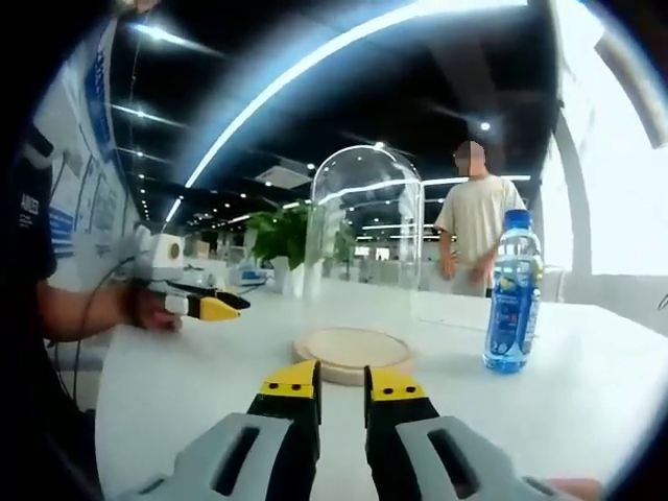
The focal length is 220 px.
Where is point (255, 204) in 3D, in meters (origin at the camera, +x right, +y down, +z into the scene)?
(-2.177, -1.301, 5.054)

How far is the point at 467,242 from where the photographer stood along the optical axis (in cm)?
103.6

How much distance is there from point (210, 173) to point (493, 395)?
17.191 ft

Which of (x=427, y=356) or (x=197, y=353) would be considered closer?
(x=197, y=353)

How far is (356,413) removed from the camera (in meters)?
0.146

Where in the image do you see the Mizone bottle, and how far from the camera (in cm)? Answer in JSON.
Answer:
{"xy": [514, 292], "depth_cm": 19.7}

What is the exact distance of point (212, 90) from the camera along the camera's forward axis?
71.46 inches

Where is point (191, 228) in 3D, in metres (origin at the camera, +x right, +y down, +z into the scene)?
(-3.923, -0.739, 4.703)

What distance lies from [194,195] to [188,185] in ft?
1.344

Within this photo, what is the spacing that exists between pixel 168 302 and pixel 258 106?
271.9cm

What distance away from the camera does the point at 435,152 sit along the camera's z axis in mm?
3174

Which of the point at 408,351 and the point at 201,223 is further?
the point at 201,223

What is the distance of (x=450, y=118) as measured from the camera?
2.341 m

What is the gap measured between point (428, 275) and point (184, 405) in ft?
4.013

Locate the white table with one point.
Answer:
(585, 396)

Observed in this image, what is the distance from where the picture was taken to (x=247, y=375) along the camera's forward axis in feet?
0.626

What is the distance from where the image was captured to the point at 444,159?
3284 mm

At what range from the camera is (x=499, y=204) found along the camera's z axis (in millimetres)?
925

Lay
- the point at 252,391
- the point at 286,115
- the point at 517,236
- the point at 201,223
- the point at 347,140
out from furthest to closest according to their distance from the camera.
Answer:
the point at 201,223, the point at 347,140, the point at 286,115, the point at 517,236, the point at 252,391

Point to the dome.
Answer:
(367, 224)
